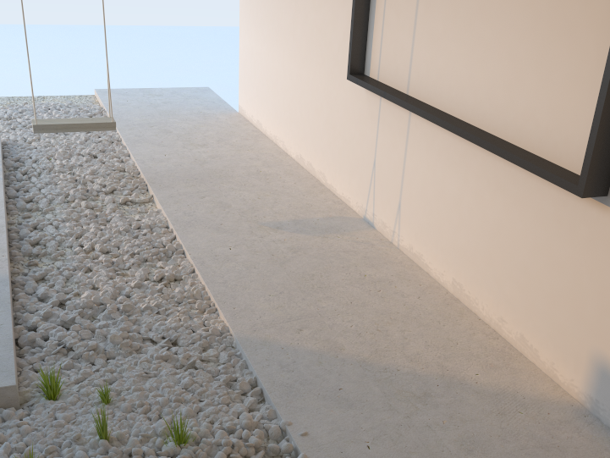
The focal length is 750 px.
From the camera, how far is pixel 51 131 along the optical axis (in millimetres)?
4422

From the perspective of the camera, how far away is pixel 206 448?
232 cm

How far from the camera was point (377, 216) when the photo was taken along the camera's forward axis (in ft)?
13.6

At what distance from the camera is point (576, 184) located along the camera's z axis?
2.49 m

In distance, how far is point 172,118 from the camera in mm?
6273

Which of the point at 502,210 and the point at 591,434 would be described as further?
the point at 502,210

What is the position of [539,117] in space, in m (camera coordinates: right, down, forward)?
(0.86, -0.41, 2.78)

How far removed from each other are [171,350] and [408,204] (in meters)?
1.50

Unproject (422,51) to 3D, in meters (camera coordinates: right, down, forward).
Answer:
(0.54, -0.81, 3.54)

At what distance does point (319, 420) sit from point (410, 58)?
6.26 ft

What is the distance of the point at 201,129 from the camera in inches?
235

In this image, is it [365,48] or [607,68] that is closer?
[607,68]

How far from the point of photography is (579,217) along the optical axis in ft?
8.64

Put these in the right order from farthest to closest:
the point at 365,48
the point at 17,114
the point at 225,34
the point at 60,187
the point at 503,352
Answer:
the point at 225,34 > the point at 17,114 > the point at 60,187 > the point at 365,48 > the point at 503,352

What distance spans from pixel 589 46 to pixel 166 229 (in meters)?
2.40

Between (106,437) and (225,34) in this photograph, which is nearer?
(106,437)

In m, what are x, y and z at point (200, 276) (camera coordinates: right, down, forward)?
(-0.49, 0.22, 3.51)

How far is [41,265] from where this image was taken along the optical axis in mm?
3658

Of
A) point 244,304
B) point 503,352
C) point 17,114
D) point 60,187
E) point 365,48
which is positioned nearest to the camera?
point 503,352

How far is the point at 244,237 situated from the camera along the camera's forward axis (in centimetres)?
398

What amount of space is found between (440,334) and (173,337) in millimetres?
1109

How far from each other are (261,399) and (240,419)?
0.68 feet

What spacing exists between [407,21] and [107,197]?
6.65 feet
